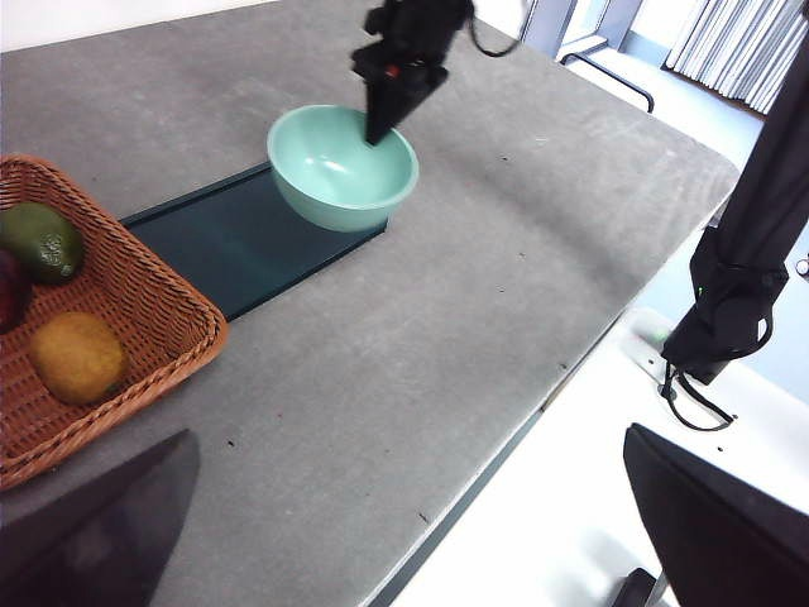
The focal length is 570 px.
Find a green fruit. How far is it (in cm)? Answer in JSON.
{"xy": [41, 242], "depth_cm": 46.4}
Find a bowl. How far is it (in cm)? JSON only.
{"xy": [343, 166], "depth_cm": 61.5}
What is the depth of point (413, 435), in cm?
48.3
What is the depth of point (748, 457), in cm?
53.5
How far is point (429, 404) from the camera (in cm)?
50.7
